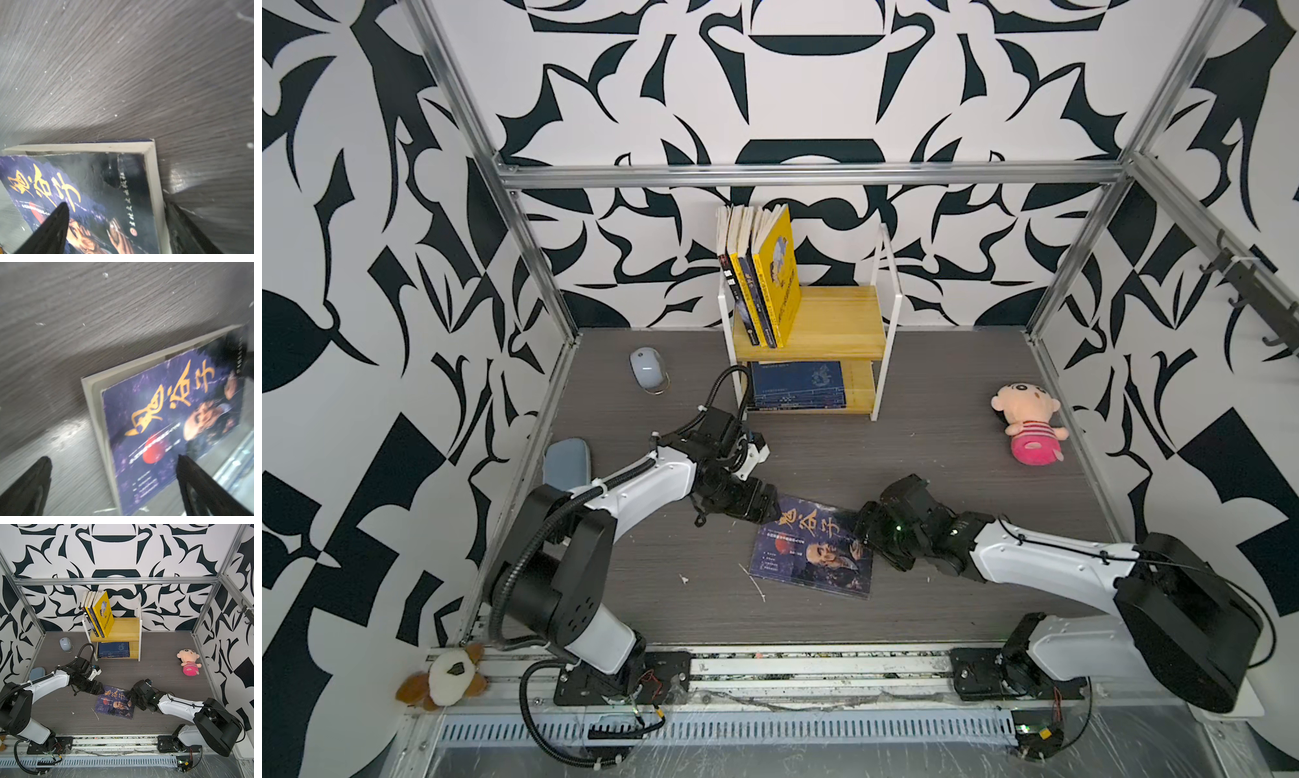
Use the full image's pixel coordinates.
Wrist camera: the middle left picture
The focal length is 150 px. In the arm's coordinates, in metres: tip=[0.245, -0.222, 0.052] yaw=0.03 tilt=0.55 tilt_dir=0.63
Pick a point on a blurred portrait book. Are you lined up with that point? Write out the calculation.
Blurred portrait book: pixel (171, 414)
Where the gripper would land: (89, 433)
Error right in the image ≈ 0.074 m
Error up in the image ≈ 0.012 m
Image right, in the arm's axes = (cos(yaw), sin(yaw)) = (cos(0.03), sin(0.03)) = (1.000, 0.030)
Image up, in the arm's axes = (-sin(yaw), cos(yaw)) = (-0.030, 1.000)
Move = error right × image right + error up × image up = 0.074 × (1.000, 0.030) + 0.012 × (-0.030, 1.000) = (0.074, 0.014) m
Goal = tip + move = (0.245, -0.222) + (0.074, 0.014) = (0.319, -0.208) m
Distance to move = √(0.074² + 0.014²) = 0.075 m
Lined up (within 0.02 m)? 0.075 ≥ 0.02, so no
